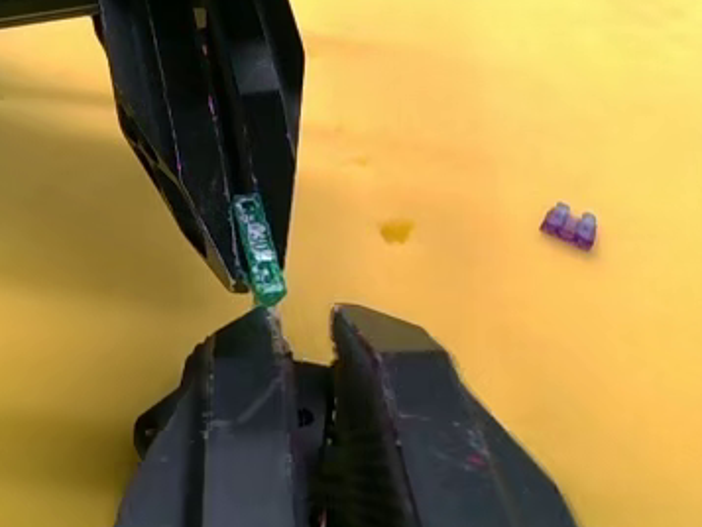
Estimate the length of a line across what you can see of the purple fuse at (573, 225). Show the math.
Physical span ≈ 1.8 cm
Opposite edges: (547, 214), (594, 234)
Span in the image = sqrt((594 - 547)^2 + (234 - 214)^2) = 51 px
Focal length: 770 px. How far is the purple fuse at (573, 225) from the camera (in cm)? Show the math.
Distance = focal length * physical span / span in the image = 770 * 1.8 / 51 = 27.2 cm
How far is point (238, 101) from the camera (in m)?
0.135
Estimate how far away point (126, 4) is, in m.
0.141
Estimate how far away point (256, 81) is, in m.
0.138
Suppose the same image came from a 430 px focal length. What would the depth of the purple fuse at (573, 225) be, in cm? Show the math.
Distance = focal length * physical span / span in the image = 430 * 1.8 / 51 = 15.2 cm
